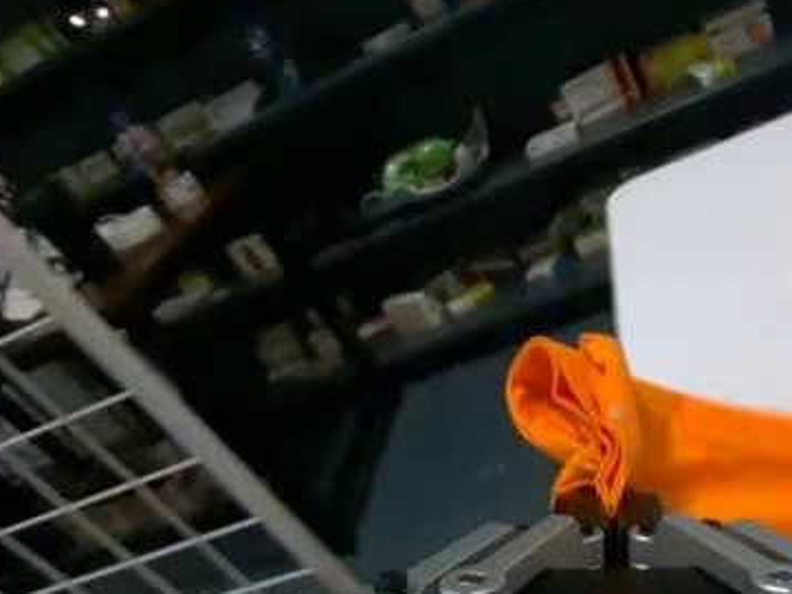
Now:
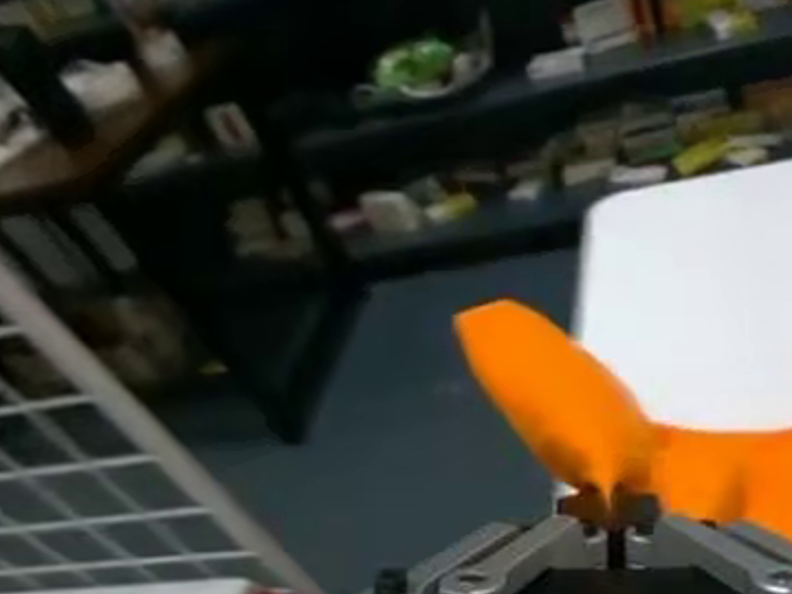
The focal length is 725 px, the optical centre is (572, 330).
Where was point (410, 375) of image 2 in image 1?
[454, 465]
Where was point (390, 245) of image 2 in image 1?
[417, 344]
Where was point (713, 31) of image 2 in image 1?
[697, 80]
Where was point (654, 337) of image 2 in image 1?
[691, 283]
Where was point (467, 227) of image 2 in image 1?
[489, 314]
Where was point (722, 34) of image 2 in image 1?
[705, 81]
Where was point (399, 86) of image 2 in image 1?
[405, 187]
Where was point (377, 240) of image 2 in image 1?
[403, 342]
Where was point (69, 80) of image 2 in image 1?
[98, 228]
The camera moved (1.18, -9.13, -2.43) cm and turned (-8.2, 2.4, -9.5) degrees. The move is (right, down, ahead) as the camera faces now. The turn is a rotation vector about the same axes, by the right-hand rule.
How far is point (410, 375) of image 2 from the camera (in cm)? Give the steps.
Match in image 1: (454, 465)
Lens distortion: small
Corrected for the turn = (454, 465) rotated by (8.2, -2.4, 9.5) degrees = (413, 337)
Disparity in y = 337 - 375 = -38 px
Pixels from centre = 337 - 330 = 7 px
Depth = (focal length · move down - pixels from centre · move ahead) / disparity = (725 · (-9.13) - 7 · (-2.43)) / (-38) = (-6619.25 - (-17.01)) / (-38) = -6602.24 / (-38) = 173.7 cm
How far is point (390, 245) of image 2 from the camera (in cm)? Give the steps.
Match in image 1: (417, 344)
Lens distortion: small
Corrected for the turn = (417, 344) rotated by (8.2, -2.4, 9.5) degrees = (392, 211)
Disparity in y = 211 - 245 = -34 px
Pixels from centre = 211 - 330 = -119 px
Depth = (focal length · move down - pixels from centre · move ahead) / disparity = (725 · (-9.13) - (-119) · (-2.43)) / (-34) = (-6619.25 - 289.17) / (-34) = -6908.42 / (-34) = 203.2 cm
